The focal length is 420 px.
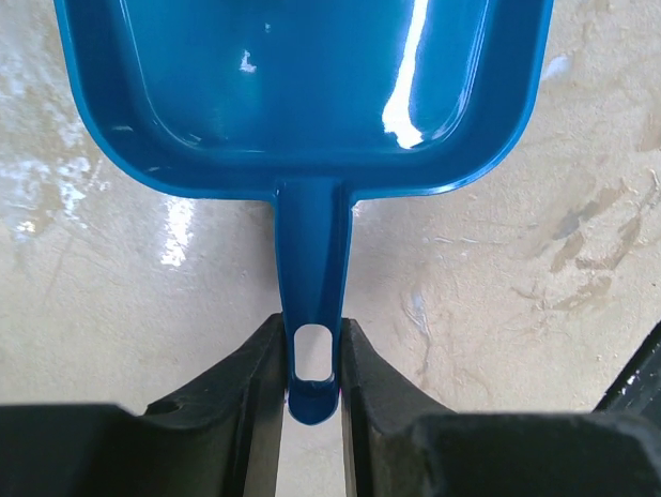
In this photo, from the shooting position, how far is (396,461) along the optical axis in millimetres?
44

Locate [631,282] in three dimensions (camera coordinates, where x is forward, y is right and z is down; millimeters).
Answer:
(179, 133, 15)

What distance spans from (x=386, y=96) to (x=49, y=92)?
0.327 feet

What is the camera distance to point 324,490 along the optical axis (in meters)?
0.220

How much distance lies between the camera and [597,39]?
133mm

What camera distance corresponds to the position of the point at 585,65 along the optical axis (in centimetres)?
13.6

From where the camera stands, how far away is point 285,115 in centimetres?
12.7

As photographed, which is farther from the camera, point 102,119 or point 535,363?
point 535,363

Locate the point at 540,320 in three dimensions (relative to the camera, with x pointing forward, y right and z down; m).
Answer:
(0.184, 0.094, 0.032)

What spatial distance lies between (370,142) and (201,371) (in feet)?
0.384

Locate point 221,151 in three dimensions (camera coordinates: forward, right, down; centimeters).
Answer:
(12.9, -3.3, -3.0)

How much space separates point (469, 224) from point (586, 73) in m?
0.063

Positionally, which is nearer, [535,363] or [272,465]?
[272,465]

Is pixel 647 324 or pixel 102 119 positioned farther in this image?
pixel 647 324

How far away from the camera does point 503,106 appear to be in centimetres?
11.2

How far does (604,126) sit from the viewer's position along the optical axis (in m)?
0.146

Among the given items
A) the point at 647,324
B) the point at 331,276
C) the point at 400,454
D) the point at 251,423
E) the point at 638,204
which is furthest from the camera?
the point at 647,324

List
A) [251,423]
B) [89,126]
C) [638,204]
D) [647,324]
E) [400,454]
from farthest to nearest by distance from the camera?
[647,324], [638,204], [89,126], [251,423], [400,454]

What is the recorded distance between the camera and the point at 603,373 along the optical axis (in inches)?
8.02

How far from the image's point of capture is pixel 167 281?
0.155 meters

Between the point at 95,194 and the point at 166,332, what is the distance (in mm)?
59

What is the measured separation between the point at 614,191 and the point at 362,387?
137mm
